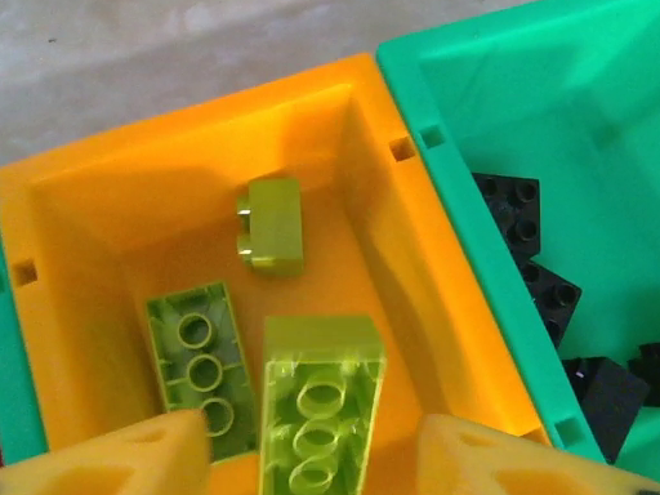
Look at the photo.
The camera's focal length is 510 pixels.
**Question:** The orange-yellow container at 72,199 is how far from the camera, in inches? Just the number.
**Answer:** 6.1

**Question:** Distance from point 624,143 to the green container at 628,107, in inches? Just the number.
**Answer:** 0.6

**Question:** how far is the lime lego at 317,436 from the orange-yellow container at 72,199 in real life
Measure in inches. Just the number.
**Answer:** 4.1

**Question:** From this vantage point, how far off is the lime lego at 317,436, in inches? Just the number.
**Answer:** 5.2

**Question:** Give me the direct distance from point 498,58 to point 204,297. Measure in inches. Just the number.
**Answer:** 5.3

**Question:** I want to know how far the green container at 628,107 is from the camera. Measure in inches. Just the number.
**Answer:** 8.5

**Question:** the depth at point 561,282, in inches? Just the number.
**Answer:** 7.9

